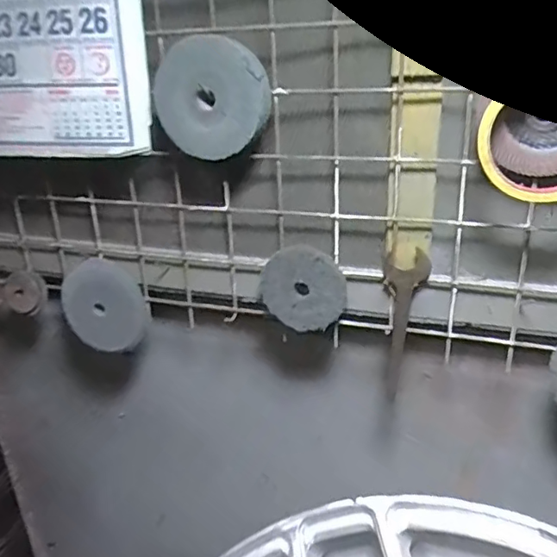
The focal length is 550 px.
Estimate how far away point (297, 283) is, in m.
0.531
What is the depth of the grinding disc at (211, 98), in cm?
48.1
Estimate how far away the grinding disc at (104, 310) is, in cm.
63.1
